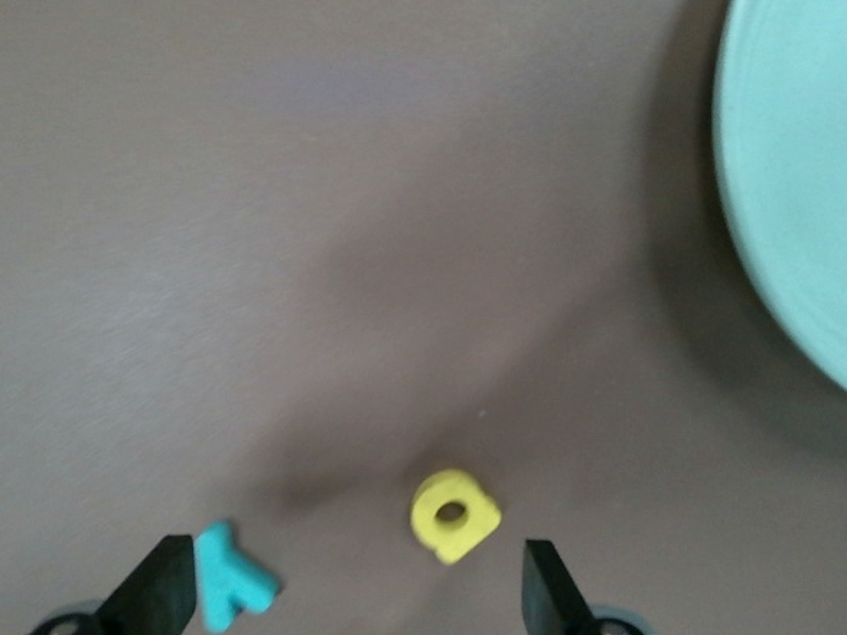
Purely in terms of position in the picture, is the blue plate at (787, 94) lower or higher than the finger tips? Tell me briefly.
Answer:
The blue plate at (787, 94) is higher in the picture.
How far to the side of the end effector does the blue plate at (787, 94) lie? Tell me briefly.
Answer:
Around 125 millimeters right.
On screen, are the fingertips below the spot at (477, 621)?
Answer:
No.
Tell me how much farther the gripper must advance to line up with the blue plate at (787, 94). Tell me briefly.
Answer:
14 millimeters.
